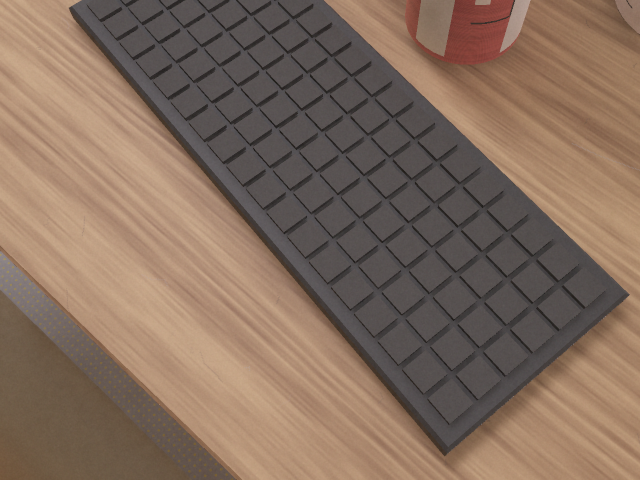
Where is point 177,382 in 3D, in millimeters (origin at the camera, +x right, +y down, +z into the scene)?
(-75, 75, 402)

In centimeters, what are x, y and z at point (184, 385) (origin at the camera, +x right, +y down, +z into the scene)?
(-7.1, 7.6, 40.2)

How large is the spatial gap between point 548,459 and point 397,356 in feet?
0.297

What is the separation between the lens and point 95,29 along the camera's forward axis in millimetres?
481

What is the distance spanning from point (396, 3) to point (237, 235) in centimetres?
19.2

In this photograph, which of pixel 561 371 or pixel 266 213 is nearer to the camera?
pixel 561 371

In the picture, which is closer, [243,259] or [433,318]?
[433,318]

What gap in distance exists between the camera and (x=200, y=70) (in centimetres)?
46.3

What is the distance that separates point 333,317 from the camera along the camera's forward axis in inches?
15.81

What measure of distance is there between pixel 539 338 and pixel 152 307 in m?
0.206

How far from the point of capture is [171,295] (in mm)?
422

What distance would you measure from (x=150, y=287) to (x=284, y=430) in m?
0.109

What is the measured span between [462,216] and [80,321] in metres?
0.216

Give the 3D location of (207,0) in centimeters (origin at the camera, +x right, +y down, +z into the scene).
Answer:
(-7.1, -15.2, 48.5)

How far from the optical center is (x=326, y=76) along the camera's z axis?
45.9cm

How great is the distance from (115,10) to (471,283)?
280 mm

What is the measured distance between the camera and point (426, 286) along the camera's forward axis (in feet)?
1.322

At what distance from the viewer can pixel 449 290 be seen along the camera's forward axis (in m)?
0.402

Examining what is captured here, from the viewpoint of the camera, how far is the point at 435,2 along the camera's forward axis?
436mm

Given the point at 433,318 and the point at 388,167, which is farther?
the point at 388,167

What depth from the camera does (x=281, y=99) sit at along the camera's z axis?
45.3 cm
